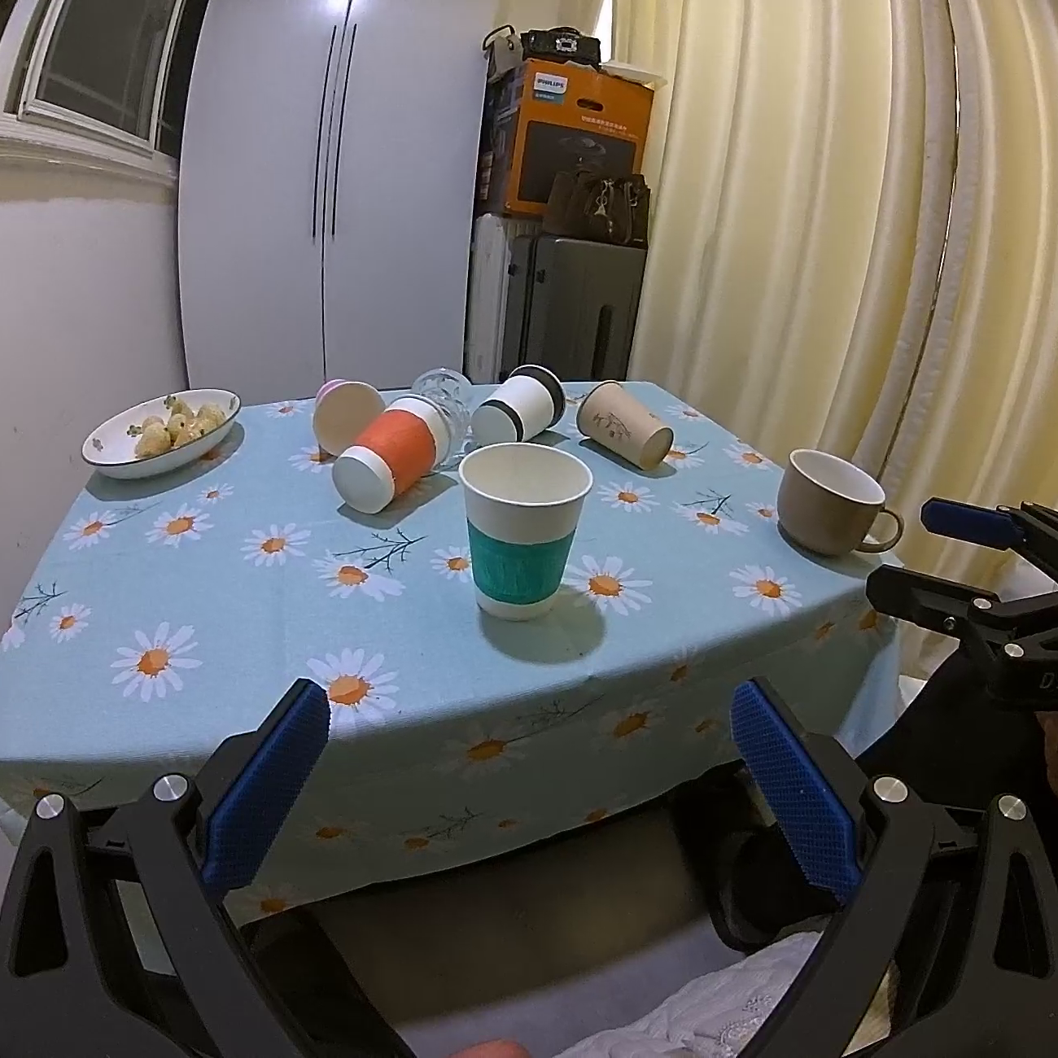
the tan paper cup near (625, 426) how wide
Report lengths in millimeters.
I'd estimate 61 mm.
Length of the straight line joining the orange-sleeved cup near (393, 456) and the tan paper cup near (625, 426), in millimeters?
Somewhere around 235 mm.
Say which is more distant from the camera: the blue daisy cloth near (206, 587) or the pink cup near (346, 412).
The pink cup is deeper.
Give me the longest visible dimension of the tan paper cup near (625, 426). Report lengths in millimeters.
I make the tan paper cup near (625, 426) about 105 mm.
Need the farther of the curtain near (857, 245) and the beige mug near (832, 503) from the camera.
I think the curtain.
